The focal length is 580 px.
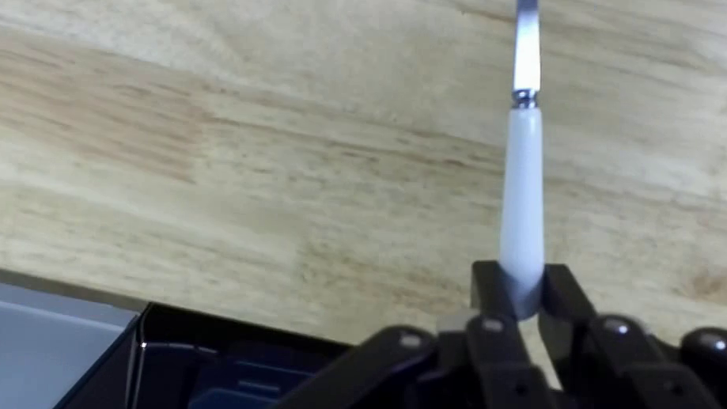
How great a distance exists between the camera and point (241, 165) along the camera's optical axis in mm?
275

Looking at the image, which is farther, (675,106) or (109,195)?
(109,195)

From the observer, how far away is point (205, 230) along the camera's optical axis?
0.290m

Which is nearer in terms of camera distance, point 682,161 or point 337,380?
point 337,380

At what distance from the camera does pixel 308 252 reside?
0.287m

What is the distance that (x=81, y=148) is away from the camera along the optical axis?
282 millimetres

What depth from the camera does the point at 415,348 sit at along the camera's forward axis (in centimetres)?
11.5

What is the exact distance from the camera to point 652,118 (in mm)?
241

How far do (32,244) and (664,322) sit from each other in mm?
317

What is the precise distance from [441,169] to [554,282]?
0.389ft

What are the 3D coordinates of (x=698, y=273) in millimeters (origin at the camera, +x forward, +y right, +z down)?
(263, 160, 33)

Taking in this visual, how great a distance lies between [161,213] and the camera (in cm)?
28.9

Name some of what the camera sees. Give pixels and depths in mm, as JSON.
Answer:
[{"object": "spoon", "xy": [524, 161], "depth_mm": 153}]

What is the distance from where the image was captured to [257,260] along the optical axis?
29.2cm

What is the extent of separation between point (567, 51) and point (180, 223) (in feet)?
0.637

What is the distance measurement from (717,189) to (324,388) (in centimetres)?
22.3

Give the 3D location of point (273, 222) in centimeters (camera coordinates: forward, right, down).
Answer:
(28.3, -4.3, 0.9)

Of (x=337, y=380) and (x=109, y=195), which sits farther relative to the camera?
(x=109, y=195)
